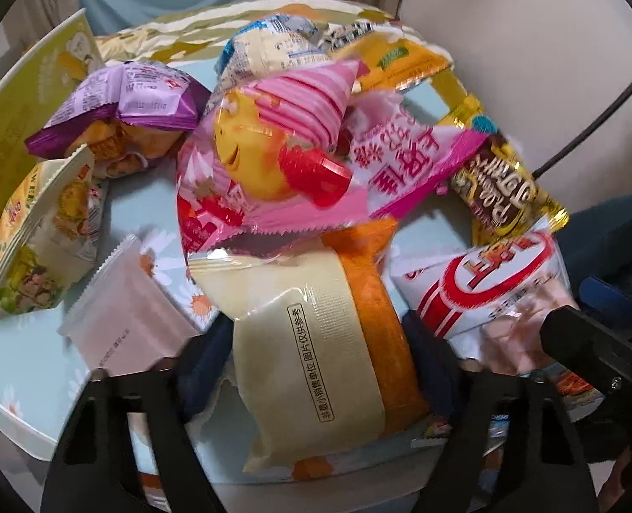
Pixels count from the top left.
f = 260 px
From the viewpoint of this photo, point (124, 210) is 15.8 cm away.
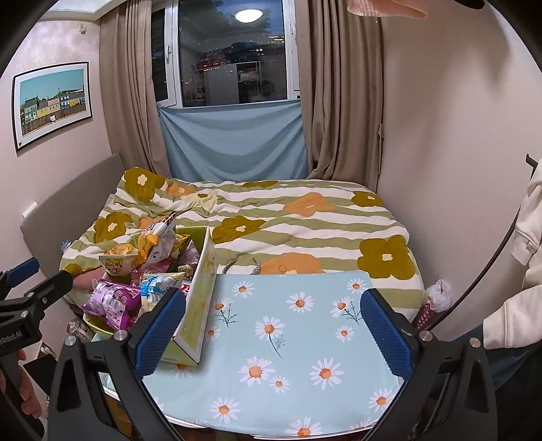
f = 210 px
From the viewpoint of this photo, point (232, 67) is 129.1 cm away.
